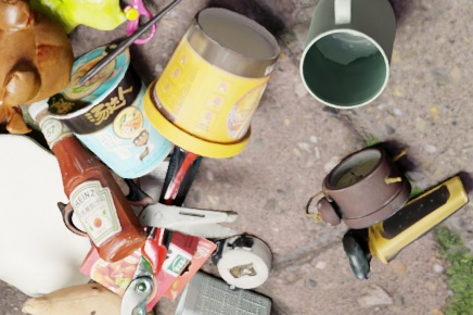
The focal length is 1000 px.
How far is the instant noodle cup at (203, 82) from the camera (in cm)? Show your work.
Opposite edges: (247, 16), (181, 147)
Physical span ≈ 15.0 cm
Span in the image = √((247 - 181)² + (147 - 16)²) = 147 px
Distance from the camera = focal length · physical span / span in the image = 1000 · 15.0 / 147 = 102.0 cm
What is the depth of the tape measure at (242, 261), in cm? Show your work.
Opposite edges: (212, 257), (273, 257)
Physical span ≈ 7.4 cm
Span in the image = 273 - 212 = 61 px
Distance from the camera = focal length · physical span / span in the image = 1000 · 7.4 / 61 = 121.3 cm
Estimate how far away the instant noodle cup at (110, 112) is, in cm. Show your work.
Opposite edges: (73, 65), (167, 158)
Physical span ≈ 14.4 cm
Span in the image = √((167 - 73)² + (158 - 65)²) = 132 px
Distance from the camera = focal length · physical span / span in the image = 1000 · 14.4 / 132 = 109.1 cm
